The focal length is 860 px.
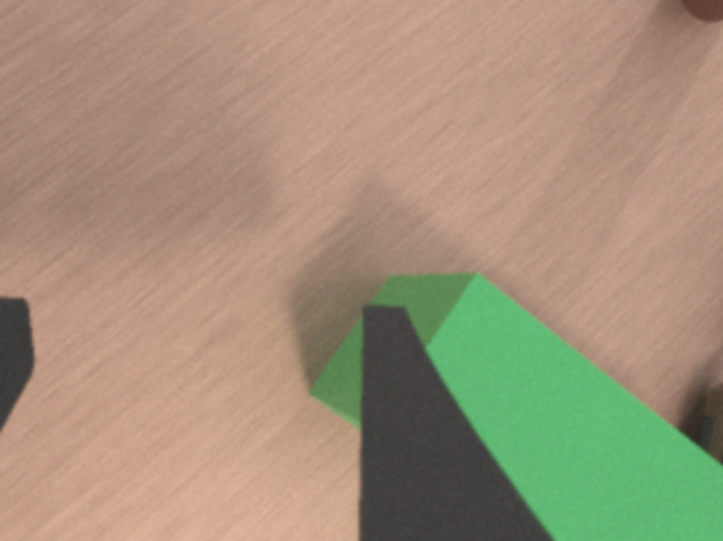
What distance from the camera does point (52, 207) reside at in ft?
0.59

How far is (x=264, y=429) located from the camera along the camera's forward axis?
0.19 m

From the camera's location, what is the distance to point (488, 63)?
208 millimetres

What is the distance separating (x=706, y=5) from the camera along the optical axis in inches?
8.57

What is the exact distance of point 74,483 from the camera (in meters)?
0.18

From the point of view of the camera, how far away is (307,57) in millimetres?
195

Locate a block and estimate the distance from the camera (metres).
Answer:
(588, 462), 0.158 metres

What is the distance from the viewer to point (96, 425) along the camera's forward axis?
0.592 feet

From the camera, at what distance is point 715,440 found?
0.21m
